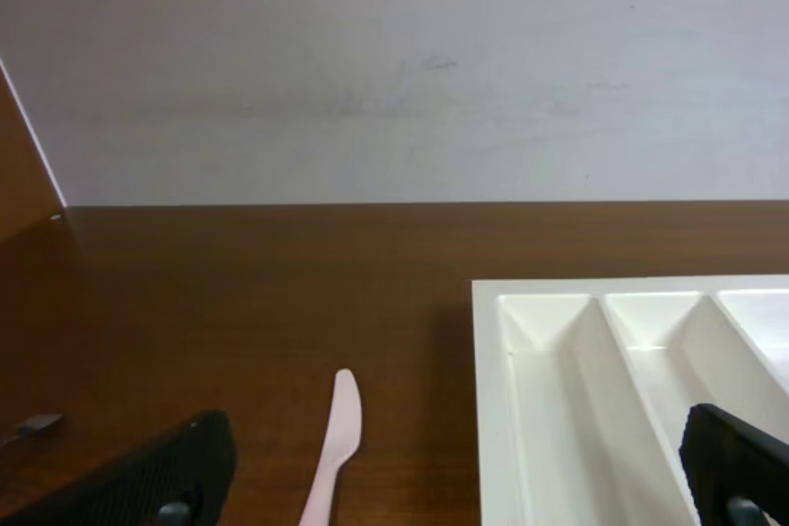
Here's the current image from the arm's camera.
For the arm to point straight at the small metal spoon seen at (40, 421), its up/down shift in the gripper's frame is 157 millimetres down.
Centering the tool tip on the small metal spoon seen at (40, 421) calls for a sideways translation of 277 millimetres left.
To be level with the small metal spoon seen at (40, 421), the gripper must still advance 160 millimetres.
